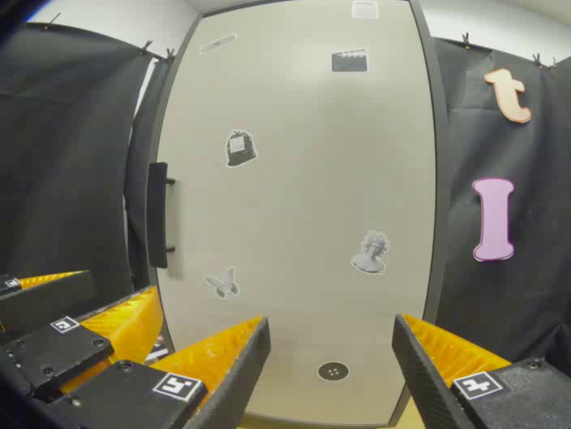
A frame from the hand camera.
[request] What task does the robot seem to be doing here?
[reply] It seems to be approaching a pale door with a dark handle, perhaps to open it.
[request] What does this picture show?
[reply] It shows black and orange gripper fingers in front of a pale, sticker-covered door with dark sheets hanging on either side.
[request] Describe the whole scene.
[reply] A pale door or panel with a dark handle on its left side fills the middle of the view, with grey picture stickers such as a butterfly, a bust and a clapperboard on it. Dark sheets hang on both sides, and the one on the right has an orange letter t and a pink letter I on it. Black and orange gripper fingers with square markers reach in from the bottom.
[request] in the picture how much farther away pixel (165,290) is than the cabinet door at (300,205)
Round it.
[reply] ~0.05 m
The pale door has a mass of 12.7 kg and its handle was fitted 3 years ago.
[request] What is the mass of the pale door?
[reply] 12.7 kg
